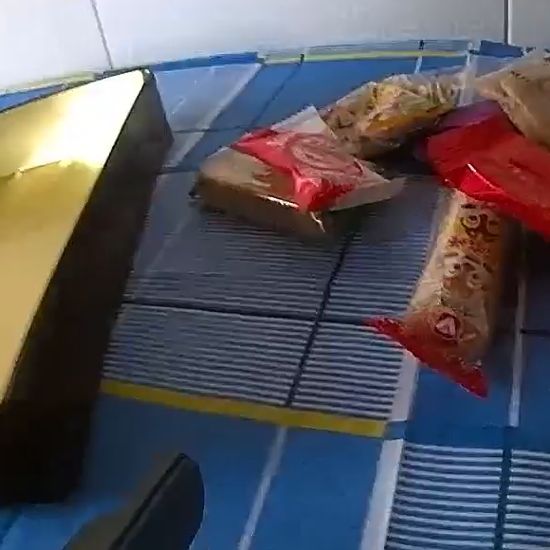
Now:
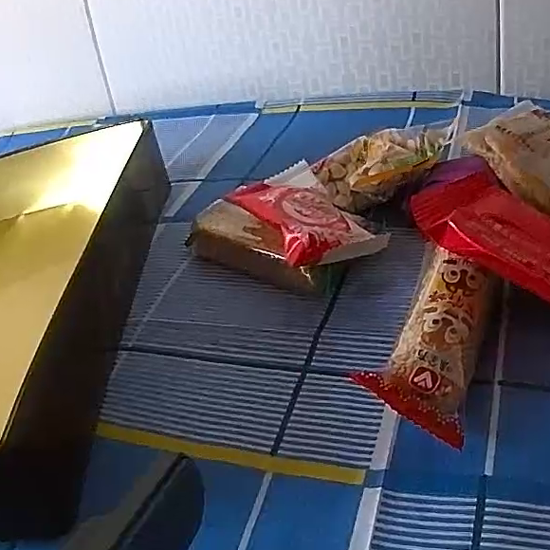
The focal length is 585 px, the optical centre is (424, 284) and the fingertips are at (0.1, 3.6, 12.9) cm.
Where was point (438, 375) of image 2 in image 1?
[461, 321]
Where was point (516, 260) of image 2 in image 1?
[536, 205]
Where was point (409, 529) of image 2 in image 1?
[433, 483]
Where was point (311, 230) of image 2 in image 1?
[324, 174]
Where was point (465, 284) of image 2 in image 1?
[485, 229]
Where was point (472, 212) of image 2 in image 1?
[490, 157]
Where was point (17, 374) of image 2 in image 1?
[16, 334]
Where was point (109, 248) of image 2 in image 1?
[110, 202]
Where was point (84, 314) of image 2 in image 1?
[85, 270]
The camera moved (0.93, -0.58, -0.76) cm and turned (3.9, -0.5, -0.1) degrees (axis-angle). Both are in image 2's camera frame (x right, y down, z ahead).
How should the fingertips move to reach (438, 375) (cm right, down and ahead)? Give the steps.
Match in image 1: (461, 321)
Lens distortion: small
With the camera's turn undone = (461, 321) rotated by (-3.9, 0.5, 0.1) degrees = (466, 361)
Disparity in x = 466 − 438 = 28 px
Pixels from centre = 466 − 424 = 42 px
Depth = (focal length × move right − pixels from centre × move ahead) / disparity = (585 × 0.93 − 42 × (-0.76)) / 28 = (544.05 − (-31.92)) / 28 = 575.97 / 28 = 20.6 cm
Right of the camera = (x − centre x) × depth / focal length = (438 − 424) × 20.6 / 585 = 0.5 cm
Down from the camera = (y − centre y) × depth / focal length = (375 − 284) × 20.6 / 585 = 3.2 cm
From the fingertips = (right, down, depth) − fingertips = (0.5, 3.2, 20.6) − (0.1, 3.6, 12.9) = (0.4, -0.4, 7.7) cm
Between the fingers? no
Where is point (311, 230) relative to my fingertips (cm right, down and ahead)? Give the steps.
Match in image 1: (324, 174)
Lens distortion: small
With the camera's turn undone = (324, 174) rotated by (-3.9, 0.5, 0.1) degrees = (330, 215)
Disparity in x = 330 − 311 = 19 px
Pixels from centre = 330 − 424 = -94 px
Depth = (focal length × move right − pixels from centre × move ahead) / disparity = (585 × 0.93 − (-94) × (-0.76)) / 19 = (544.05 − 71.44) / 19 = 472.61 / 19 = 24.9 cm
Right of the camera = (x − centre x) × depth / focal length = (311 − 424) × 24.9 / 585 = -4.8 cm
Down from the camera = (y − centre y) × depth / focal length = (230 − 284) × 24.9 / 585 = -2.3 cm
From the fingertips = (right, down, depth) − fingertips = (-4.8, -2.3, 24.9) − (0.1, 3.6, 12.9) = (-4.9, -5.9, 12.0) cm
Between the fingers? no
